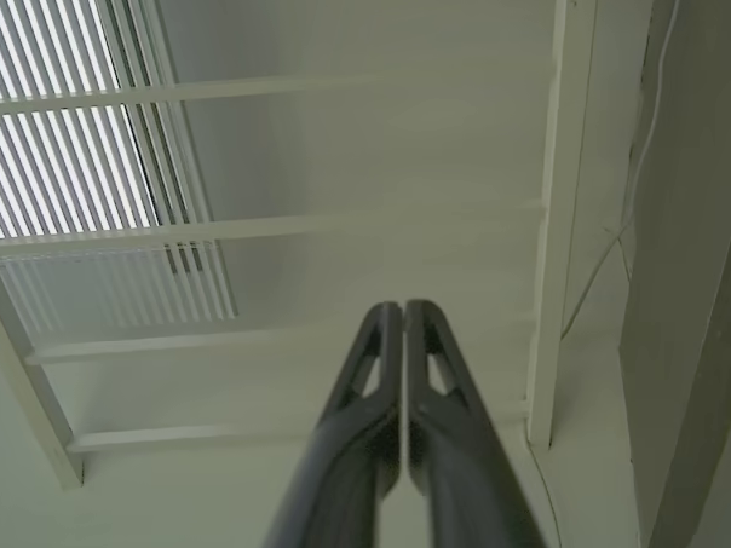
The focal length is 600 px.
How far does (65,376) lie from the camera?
109.8 cm

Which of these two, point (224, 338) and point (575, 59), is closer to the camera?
point (575, 59)

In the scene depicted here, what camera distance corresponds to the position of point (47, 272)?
38.23 inches

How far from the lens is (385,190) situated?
41.62 inches

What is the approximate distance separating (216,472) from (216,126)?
604mm

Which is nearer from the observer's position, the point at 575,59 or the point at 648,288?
the point at 575,59

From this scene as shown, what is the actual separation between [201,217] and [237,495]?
50.5cm

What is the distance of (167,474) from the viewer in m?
1.065

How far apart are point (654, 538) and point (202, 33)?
110.7cm

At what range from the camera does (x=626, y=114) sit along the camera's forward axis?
3.181ft

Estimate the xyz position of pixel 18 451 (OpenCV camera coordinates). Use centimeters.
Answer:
(-63.8, 32.8, 109.9)

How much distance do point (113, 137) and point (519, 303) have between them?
74.5 cm

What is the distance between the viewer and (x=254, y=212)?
1.081m

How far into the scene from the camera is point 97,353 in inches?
37.39

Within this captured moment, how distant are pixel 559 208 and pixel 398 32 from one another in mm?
377

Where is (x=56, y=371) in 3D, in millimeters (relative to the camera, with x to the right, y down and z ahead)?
(-567, 180, 1101)

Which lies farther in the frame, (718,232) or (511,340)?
(511,340)

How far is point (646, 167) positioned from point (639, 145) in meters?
0.049

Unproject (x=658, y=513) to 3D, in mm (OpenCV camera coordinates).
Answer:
(479, 391, 948)

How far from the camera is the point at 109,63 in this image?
30.52 inches

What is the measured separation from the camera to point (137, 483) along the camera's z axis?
1064 millimetres
